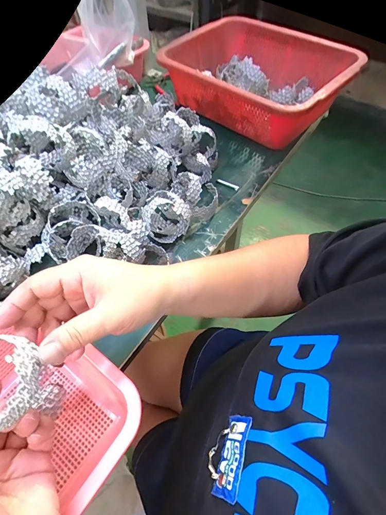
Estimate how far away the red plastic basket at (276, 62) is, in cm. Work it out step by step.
Opposite edges: (177, 38), (325, 112)
Physical size ≈ 33.3 cm
Apparent size = sqrt((325 - 177)^2 + (112 - 38)^2) = 165 px
Focal length ≈ 290 px
Depth = focal length * physical size / apparent size = 290 * 33.3 / 165 = 58.5 cm
